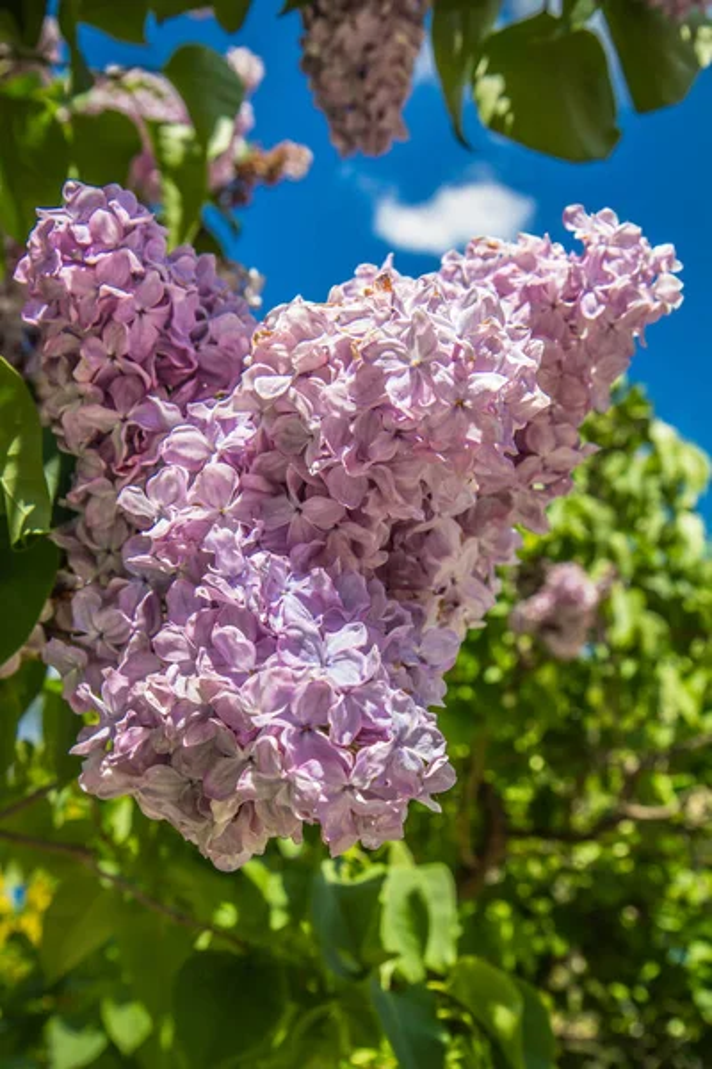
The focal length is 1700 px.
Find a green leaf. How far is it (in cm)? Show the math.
Pixel: (549, 89)
Endpoints: (490, 36), (611, 148)
Apparent size = √((611 − 490)² + (148 − 36)²) = 165 px
Real size ≈ 5.5 cm
Depth = focal length × real size ÷ apparent size = 1700 × 5.5 ÷ 165 = 56.7 cm
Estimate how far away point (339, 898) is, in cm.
52.3
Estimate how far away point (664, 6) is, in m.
0.59
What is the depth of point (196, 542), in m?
0.41
